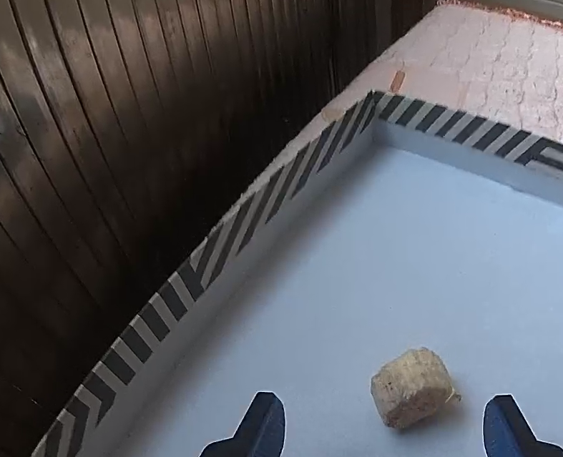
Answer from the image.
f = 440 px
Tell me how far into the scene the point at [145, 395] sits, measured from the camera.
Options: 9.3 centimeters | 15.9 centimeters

15.9 centimeters

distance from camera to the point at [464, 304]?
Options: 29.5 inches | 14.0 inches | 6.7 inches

6.7 inches

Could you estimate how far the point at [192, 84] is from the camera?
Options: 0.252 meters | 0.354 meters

0.354 meters

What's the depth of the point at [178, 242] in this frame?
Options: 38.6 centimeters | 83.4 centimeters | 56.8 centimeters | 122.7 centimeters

38.6 centimeters

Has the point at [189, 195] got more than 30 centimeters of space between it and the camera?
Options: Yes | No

Yes

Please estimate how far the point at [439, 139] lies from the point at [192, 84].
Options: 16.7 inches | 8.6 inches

8.6 inches

